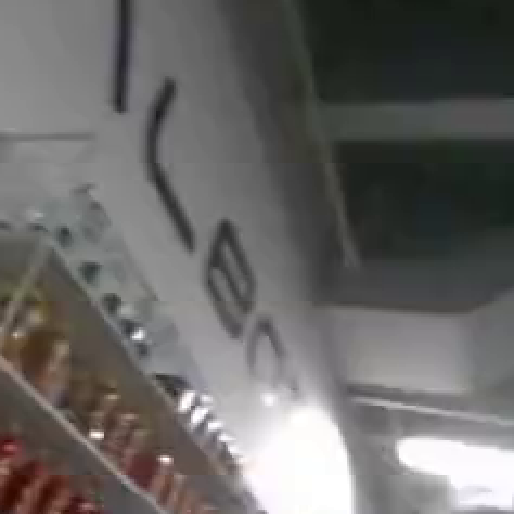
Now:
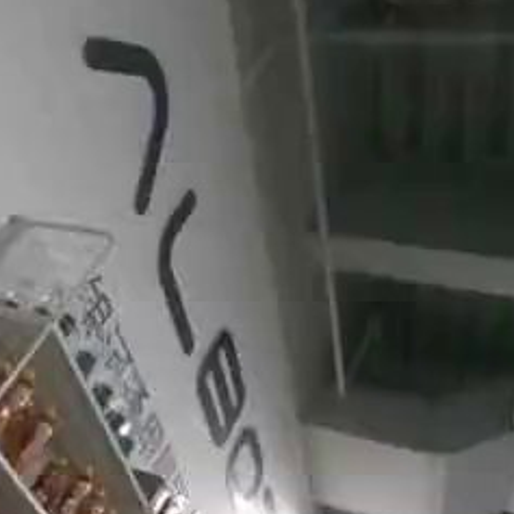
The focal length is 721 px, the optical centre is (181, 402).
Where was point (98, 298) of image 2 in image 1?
[91, 206]
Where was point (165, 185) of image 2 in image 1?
[141, 78]
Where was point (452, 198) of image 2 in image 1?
[443, 41]
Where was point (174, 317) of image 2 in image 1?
[172, 215]
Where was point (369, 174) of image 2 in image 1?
[353, 30]
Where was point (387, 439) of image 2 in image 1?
[404, 307]
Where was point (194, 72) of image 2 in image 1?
out of view
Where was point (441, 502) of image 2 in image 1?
[467, 362]
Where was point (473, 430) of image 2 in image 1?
[491, 284]
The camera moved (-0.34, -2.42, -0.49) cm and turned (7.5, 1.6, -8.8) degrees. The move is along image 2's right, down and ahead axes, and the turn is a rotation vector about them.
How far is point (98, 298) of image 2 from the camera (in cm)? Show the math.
In image 1: (91, 206)
Lens distortion: small
With the camera's turn undone = (91, 206) rotated by (-7.5, -1.6, 8.8) degrees = (97, 291)
Shift in y = 291 - 298 = -7 px, too small to triangulate
Depth by eye: about 253.6 cm
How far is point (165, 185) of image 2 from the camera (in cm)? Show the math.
In image 1: (141, 78)
Lens distortion: small
With the camera's turn undone = (141, 78) rotated by (-7.5, -1.6, 8.8) degrees = (164, 181)
Shift in y = 181 - 185 = -4 px, too small to triangulate
Depth by eye: about 273.9 cm
